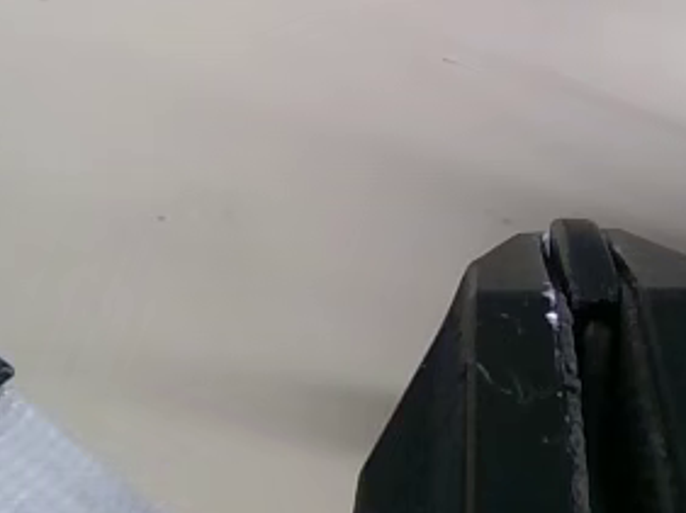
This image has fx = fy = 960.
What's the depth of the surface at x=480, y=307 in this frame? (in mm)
Looks like 76 millimetres.
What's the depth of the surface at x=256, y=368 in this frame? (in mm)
Looks like 181 millimetres.
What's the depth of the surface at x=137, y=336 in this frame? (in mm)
Looks like 178 millimetres.
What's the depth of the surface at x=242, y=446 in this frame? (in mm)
Looks like 169 millimetres.
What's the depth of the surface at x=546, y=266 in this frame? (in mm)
Looks like 84 millimetres.
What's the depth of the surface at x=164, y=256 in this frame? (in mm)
Looks like 192 millimetres.
